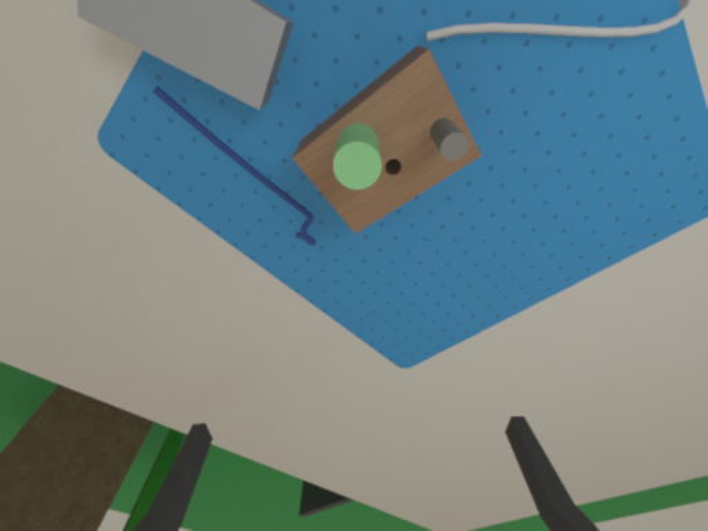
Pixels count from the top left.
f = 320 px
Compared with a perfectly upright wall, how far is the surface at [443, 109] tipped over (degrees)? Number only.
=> 89
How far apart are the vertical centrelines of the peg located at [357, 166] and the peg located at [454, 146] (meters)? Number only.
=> 0.049
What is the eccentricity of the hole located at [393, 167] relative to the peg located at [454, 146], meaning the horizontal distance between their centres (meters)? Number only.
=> 0.034
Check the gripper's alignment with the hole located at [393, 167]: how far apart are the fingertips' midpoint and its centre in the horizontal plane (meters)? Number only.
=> 0.045
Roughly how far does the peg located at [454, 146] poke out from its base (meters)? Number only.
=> 0.031
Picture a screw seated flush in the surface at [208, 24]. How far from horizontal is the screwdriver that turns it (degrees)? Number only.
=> 90
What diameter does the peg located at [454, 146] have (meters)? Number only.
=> 0.014
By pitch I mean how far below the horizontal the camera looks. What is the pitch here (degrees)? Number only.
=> 53
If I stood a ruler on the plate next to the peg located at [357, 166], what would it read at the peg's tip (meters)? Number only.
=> 0.036
